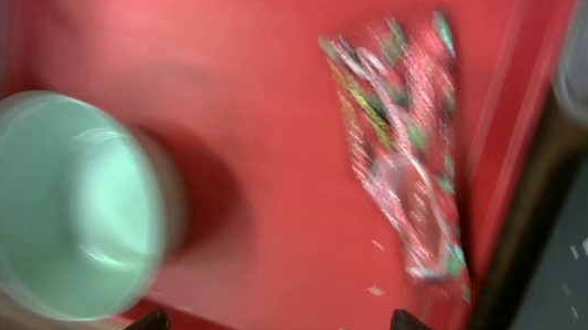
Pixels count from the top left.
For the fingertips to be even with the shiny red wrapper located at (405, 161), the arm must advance 9.7 cm.
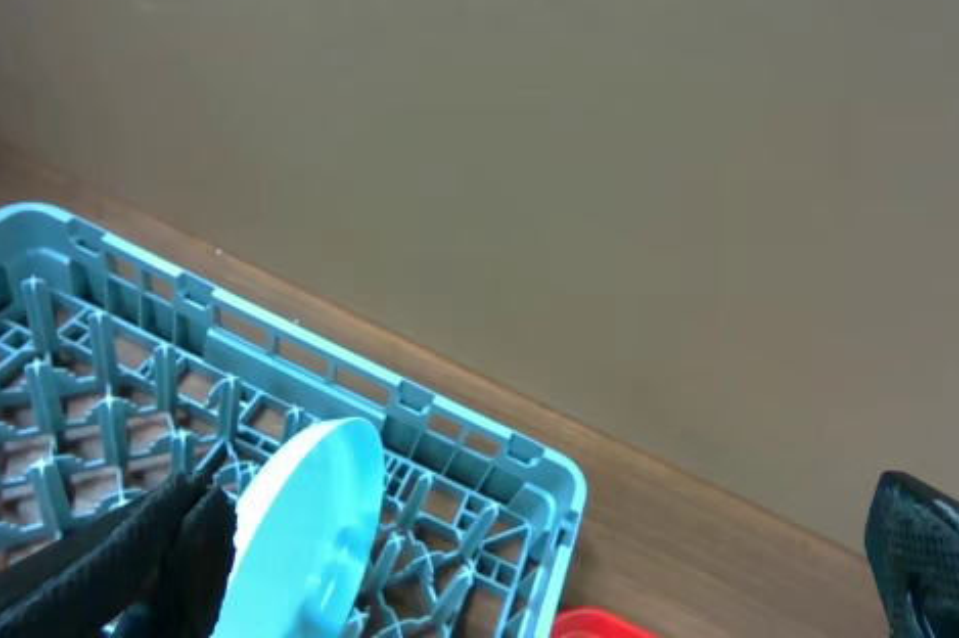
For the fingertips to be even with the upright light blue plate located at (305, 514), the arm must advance 22.5 cm.
